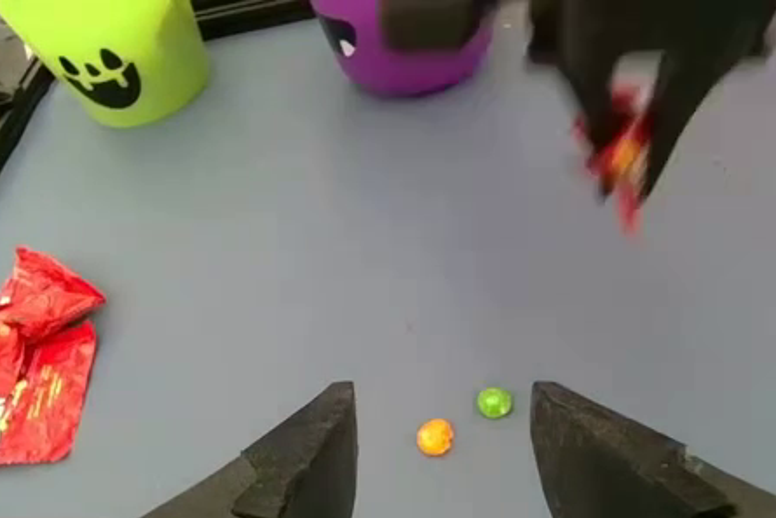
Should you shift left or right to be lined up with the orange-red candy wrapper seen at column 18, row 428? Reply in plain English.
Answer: Left for the orange-red candy wrapper seen at column 18, row 428.
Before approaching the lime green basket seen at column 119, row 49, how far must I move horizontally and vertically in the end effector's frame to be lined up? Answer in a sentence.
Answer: Shift 21.2cm left and 10.2cm up.
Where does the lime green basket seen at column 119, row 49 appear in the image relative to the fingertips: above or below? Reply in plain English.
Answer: In the image, the lime green basket seen at column 119, row 49 is above the fingertips.
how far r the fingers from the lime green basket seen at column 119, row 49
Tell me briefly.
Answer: Around 42.6cm to the lime green basket.
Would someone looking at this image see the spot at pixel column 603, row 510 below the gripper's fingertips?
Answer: Yes.
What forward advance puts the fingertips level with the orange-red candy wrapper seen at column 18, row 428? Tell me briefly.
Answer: Roughly 16.2cm.
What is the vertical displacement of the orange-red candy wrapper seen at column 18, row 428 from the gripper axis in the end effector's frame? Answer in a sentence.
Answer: Nudge it 9.9cm down.
